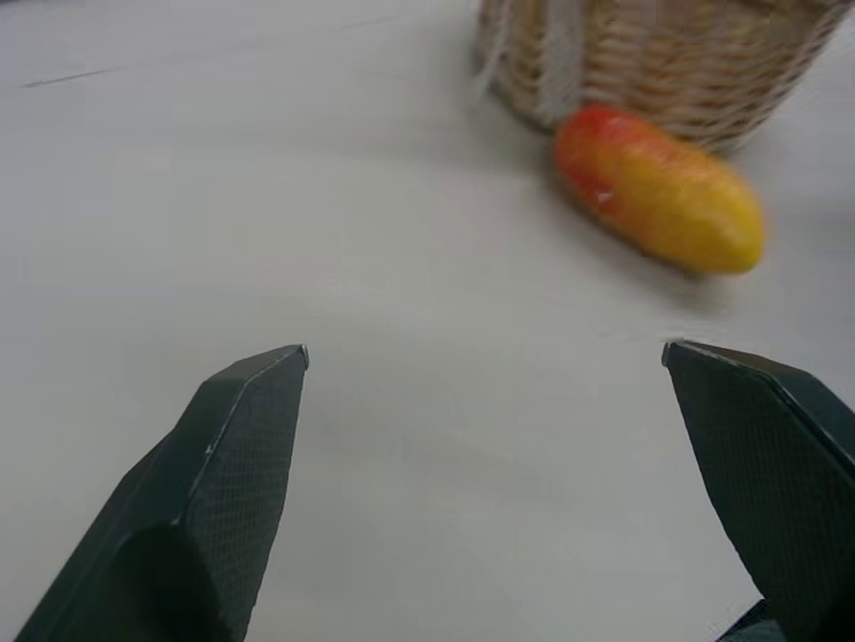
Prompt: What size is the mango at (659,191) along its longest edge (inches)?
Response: About 4.5 inches

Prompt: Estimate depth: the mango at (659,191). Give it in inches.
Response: About 9.3 inches

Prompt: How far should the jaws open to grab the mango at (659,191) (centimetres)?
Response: About 5.5 centimetres

